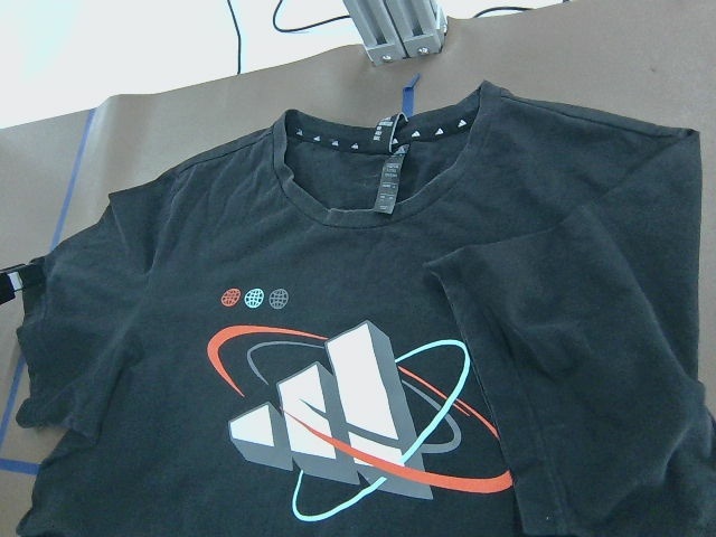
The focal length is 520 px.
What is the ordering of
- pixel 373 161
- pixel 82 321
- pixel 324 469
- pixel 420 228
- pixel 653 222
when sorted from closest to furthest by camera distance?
1. pixel 653 222
2. pixel 324 469
3. pixel 420 228
4. pixel 373 161
5. pixel 82 321

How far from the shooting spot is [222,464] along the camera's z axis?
15.57 inches

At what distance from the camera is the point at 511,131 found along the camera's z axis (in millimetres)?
389

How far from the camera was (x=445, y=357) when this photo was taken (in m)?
0.359

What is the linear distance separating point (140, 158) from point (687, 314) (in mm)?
521

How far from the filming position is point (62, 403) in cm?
47.7

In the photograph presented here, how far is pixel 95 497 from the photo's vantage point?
1.408ft

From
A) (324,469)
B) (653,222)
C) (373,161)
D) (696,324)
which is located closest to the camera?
(696,324)

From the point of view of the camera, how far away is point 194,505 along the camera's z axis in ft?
1.287

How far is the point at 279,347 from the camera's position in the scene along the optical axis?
0.411 meters

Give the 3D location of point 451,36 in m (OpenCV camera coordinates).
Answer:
(0.079, -0.197, 0.441)

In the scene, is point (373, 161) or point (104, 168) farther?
point (104, 168)

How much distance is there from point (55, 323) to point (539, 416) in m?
0.463

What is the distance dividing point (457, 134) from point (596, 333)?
0.194m

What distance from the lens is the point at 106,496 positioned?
42.5cm

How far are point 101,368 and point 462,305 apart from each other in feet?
1.092

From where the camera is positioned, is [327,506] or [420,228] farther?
[420,228]

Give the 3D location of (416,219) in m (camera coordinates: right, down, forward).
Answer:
(0.044, -0.037, 0.401)

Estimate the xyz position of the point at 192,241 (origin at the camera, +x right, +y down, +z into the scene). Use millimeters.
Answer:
(-156, -24, 484)

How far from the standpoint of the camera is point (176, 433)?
1.379 feet

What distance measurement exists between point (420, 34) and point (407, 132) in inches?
3.33

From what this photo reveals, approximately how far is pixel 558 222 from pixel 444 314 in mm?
102
